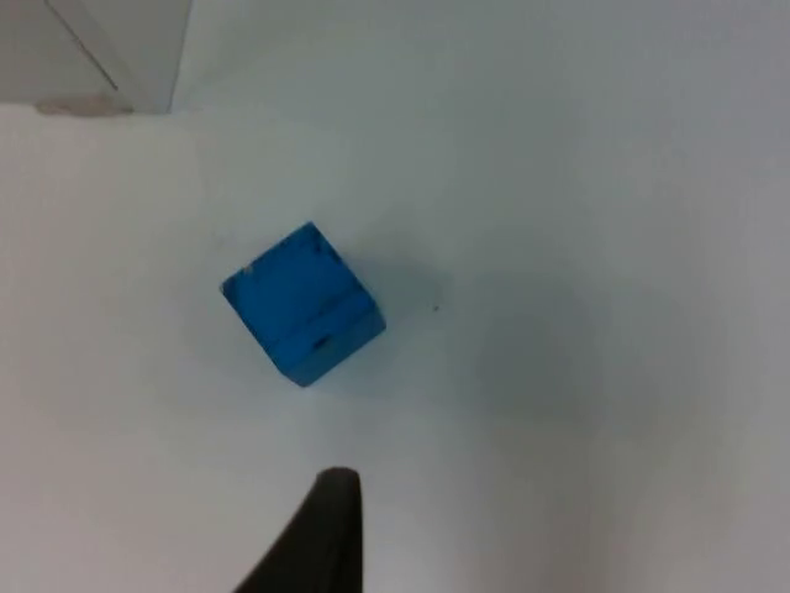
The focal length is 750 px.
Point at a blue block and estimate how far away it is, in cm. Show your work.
Position in the image: (298, 297)
Edge pixels: (266, 254), (344, 359)
Size in pixels = √((344 − 266)² + (359 − 254)²) = 131 px
Actual size ≈ 6.0 cm
Distance from the camera = focal length × actual size ÷ size in pixels = 750 × 6.0 ÷ 131 = 34.4 cm
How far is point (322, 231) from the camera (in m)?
0.373
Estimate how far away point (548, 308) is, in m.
0.355
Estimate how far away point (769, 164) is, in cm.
36.6
